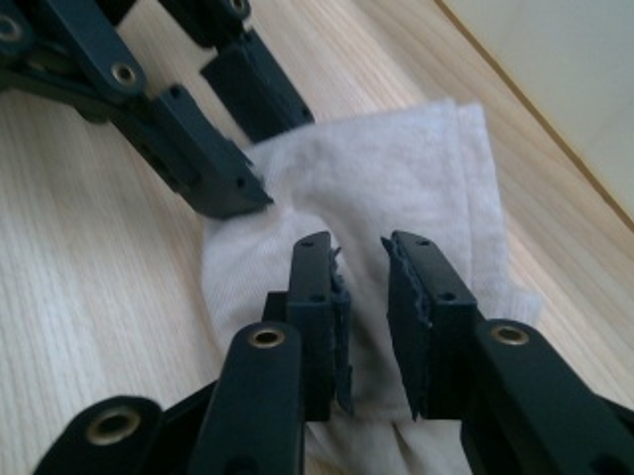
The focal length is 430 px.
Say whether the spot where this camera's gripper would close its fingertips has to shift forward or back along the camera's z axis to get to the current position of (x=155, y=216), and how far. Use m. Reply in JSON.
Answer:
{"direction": "forward", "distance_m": 0.026}

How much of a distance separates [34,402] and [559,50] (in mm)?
199

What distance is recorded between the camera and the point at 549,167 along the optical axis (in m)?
0.165

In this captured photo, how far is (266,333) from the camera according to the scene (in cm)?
6.1

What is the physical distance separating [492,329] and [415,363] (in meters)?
0.015

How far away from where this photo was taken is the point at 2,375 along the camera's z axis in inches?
4.40

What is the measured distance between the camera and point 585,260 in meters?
0.146

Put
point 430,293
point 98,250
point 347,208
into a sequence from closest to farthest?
point 430,293 < point 347,208 < point 98,250

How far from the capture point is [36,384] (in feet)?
0.365

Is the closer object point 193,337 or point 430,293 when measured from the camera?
point 430,293

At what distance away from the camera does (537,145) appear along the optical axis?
6.71 inches

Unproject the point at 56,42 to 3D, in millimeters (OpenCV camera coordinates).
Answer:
(-58, -43, 96)

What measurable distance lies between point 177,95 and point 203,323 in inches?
2.43

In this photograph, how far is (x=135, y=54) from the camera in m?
0.173

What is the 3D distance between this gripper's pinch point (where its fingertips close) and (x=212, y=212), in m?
0.042

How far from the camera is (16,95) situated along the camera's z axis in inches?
6.16

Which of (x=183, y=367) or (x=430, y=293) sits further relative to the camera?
(x=183, y=367)

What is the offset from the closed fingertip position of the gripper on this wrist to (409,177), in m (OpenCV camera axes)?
(0.014, -0.023, 0.005)

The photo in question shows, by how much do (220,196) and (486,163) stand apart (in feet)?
0.271

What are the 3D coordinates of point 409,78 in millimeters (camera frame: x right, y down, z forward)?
(39, -68, 182)

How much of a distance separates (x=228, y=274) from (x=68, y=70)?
0.059 m

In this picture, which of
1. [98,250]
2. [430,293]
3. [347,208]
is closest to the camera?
[430,293]

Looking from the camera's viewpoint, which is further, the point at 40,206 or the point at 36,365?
the point at 40,206

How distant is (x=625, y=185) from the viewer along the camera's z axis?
0.149 m

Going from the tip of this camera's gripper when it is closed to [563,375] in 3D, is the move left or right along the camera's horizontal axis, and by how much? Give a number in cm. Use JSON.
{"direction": "right", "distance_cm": 1.9}

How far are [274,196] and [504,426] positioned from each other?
7.9cm

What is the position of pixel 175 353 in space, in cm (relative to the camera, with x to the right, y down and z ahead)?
(-3.9, 3.2, 11.8)
